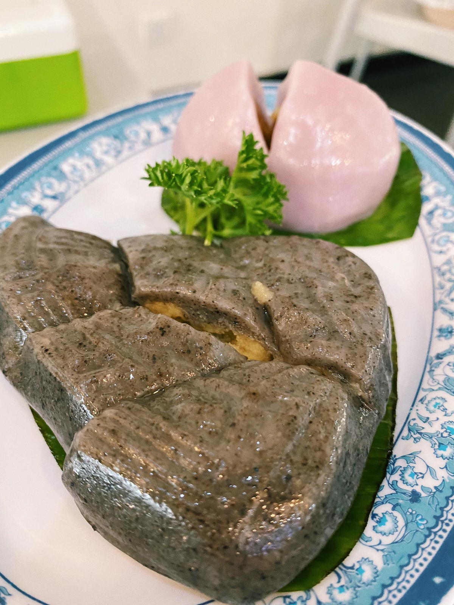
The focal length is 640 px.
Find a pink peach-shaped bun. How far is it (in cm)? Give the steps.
Pixel: (331, 149)
Edge pixels: (322, 67), (337, 229)
Span in pixels = √((337 − 322)² + (229 − 67)²) = 163 px
Physical span ≈ 4.9 cm
Distance = focal length × physical span ÷ span in pixels = 640 × 4.9 ÷ 163 = 19.2 cm
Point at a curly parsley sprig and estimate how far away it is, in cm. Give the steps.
Pixel: (220, 194)
Edge pixels: (149, 186), (287, 198)
Span in pixels = √((287 − 149)² + (198 − 186)²) = 139 px
Physical span ≈ 4.0 cm
Distance = focal length × physical span ÷ span in pixels = 640 × 4.0 ÷ 139 = 18.4 cm
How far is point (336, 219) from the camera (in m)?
0.201
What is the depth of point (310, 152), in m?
0.189
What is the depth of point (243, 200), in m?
0.186
